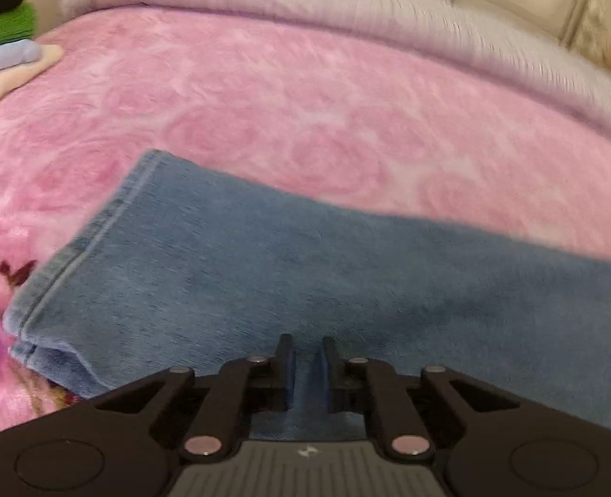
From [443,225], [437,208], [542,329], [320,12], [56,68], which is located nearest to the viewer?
[542,329]

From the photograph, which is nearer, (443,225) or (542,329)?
(542,329)

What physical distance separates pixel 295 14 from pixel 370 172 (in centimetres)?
58.4

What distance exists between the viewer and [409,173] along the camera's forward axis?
32.7cm

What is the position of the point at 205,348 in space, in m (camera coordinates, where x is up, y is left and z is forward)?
(-0.046, 0.047, 0.157)

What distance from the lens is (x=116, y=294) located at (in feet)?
0.530

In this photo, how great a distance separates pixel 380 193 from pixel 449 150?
153 mm

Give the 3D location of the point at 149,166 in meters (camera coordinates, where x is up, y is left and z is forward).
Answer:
(0.057, 0.107, 0.225)

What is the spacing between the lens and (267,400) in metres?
0.097

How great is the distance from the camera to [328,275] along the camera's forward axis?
0.656 feet

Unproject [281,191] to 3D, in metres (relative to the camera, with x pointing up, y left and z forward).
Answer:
(0.039, 0.017, 0.243)

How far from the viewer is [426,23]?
26.19 inches

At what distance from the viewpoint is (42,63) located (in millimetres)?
370

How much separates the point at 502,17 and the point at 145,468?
2451 millimetres

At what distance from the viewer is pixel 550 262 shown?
0.765 feet

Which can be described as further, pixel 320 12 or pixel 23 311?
pixel 320 12

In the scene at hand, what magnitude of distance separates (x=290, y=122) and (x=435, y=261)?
0.219 m

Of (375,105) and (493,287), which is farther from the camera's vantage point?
(375,105)

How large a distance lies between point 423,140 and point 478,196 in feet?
0.331

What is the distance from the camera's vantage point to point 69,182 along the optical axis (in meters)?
0.227

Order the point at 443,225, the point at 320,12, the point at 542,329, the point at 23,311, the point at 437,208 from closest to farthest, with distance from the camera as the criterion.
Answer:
the point at 23,311 → the point at 542,329 → the point at 443,225 → the point at 437,208 → the point at 320,12

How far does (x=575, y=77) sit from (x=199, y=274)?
1.078 meters

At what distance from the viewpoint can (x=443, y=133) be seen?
414mm
